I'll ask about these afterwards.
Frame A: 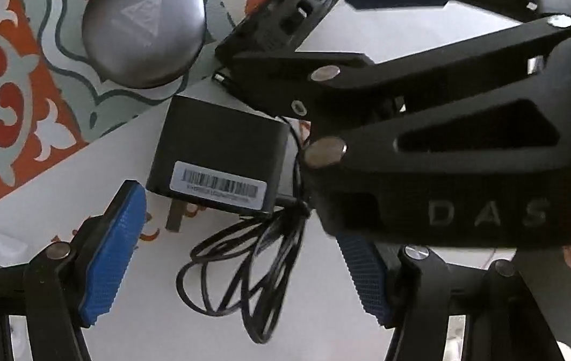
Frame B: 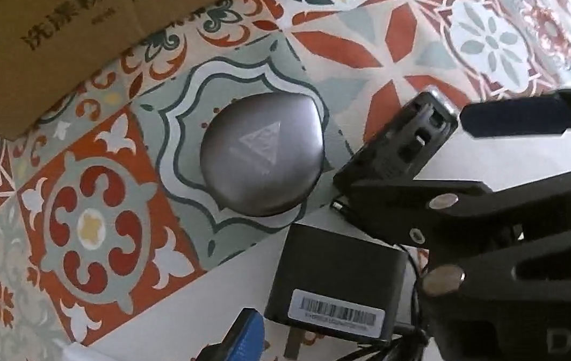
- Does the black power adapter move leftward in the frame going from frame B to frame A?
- Yes.
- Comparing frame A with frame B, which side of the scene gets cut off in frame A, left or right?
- Left.
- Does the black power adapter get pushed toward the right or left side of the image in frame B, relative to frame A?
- Right.
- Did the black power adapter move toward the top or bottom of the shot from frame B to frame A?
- Top.
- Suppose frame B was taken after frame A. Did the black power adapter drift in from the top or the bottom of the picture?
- The top.
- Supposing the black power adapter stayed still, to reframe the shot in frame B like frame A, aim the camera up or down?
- Down.
